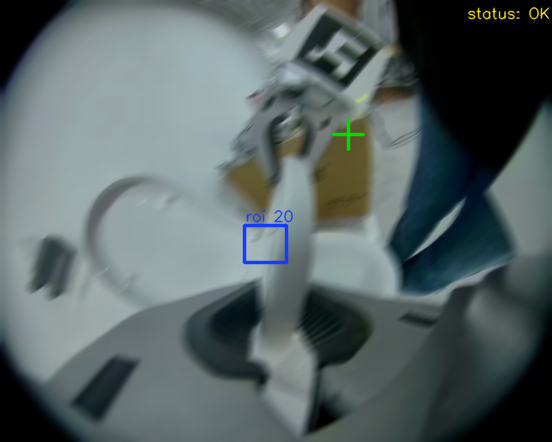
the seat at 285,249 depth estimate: 0.071 m
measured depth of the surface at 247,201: 0.945 m
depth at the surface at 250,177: 0.755 m
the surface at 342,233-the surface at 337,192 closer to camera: the surface at 342,233
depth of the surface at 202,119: 0.630 m
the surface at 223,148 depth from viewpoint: 0.775 m
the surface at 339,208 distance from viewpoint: 0.815 m
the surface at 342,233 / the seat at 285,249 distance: 0.414 m
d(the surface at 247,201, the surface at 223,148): 0.409 m
